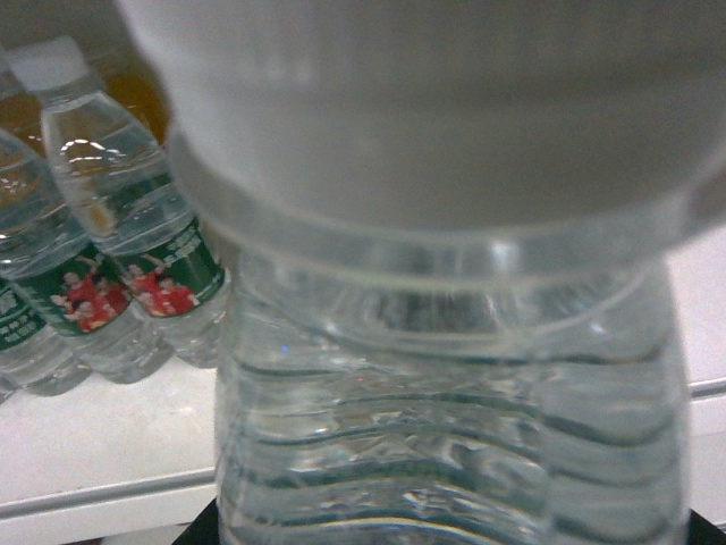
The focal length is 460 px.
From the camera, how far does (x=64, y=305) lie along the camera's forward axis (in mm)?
282

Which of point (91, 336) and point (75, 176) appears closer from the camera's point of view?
point (75, 176)

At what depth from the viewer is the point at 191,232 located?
0.28m

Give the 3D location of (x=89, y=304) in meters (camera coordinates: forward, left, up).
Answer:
(0.290, 0.181, -0.015)

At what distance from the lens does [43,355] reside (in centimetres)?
32.4

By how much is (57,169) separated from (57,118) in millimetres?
26

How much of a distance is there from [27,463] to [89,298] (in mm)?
134

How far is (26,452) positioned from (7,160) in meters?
0.21

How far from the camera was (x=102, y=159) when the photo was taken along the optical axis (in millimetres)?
241

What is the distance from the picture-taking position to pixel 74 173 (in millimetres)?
238

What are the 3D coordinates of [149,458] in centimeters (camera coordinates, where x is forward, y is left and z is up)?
(30.2, 14.9, -11.8)

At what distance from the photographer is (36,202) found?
0.26 meters

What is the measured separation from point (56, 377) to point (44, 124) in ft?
0.66

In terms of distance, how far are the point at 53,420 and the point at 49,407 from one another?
17 millimetres

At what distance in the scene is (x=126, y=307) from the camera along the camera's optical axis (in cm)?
31.3

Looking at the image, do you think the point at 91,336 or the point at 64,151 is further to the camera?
the point at 91,336

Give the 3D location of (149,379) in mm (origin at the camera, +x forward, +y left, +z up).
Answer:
(348, 171, -76)

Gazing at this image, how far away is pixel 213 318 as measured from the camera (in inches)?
12.26

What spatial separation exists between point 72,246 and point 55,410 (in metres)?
0.15

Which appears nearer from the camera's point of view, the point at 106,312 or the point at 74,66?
the point at 74,66

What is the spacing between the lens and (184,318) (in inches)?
11.82
